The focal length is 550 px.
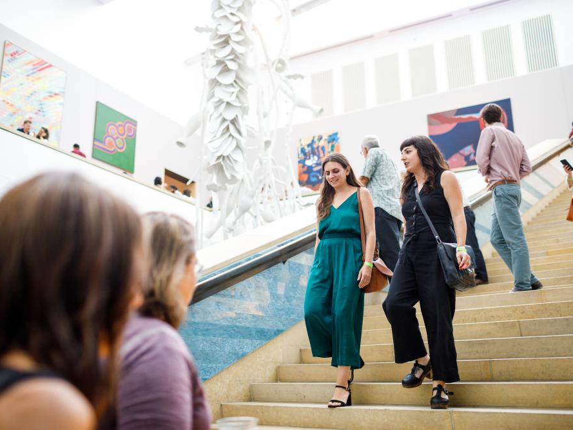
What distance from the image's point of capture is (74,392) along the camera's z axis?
2.10 feet

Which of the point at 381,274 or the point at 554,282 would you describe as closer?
the point at 381,274

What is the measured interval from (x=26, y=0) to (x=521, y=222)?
11.8 m

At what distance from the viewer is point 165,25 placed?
1571 centimetres

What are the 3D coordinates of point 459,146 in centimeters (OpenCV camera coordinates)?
(455, -179, 1468)

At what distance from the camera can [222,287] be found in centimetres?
343

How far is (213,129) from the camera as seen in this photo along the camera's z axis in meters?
6.14

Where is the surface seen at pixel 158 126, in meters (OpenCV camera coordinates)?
(-3.62, -2.52, 15.66)

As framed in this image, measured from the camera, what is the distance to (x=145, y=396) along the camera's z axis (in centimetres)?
88

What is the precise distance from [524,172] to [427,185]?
1773mm

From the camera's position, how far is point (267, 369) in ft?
12.1

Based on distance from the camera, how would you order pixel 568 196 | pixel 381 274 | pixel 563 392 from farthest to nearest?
pixel 568 196 → pixel 381 274 → pixel 563 392

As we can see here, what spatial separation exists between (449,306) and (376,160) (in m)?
1.88

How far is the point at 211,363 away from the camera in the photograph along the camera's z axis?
3320 mm

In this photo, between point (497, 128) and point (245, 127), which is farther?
point (245, 127)

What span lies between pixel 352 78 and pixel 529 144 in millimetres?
5559

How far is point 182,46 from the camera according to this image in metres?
16.5

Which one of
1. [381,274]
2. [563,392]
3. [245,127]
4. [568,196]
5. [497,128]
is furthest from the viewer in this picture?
[568,196]

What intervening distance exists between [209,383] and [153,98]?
13.4 meters

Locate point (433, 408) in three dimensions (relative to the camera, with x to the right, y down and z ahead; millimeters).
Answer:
(704, 927, 2680)

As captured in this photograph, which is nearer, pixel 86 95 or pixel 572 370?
pixel 572 370

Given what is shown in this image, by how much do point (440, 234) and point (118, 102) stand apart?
12742mm

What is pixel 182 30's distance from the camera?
16.2 meters
